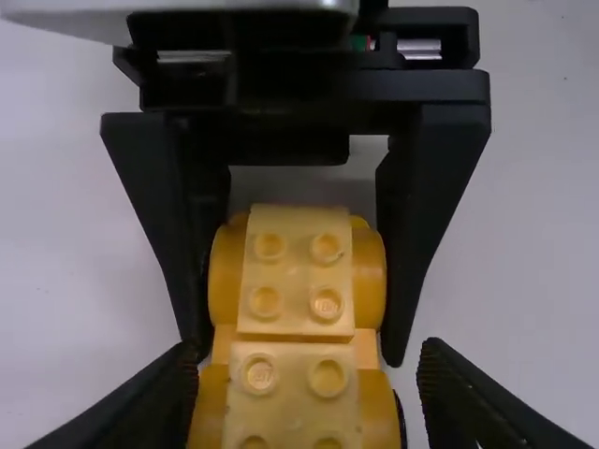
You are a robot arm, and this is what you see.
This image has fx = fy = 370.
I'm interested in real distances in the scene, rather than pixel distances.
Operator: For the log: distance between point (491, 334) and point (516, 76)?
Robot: Around 0.159 m.
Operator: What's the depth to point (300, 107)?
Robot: Around 0.091 m.
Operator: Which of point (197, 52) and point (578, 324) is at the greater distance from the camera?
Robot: Point (578, 324).
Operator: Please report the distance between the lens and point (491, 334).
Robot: Around 0.138 m.
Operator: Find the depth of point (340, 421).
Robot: Around 0.086 m.
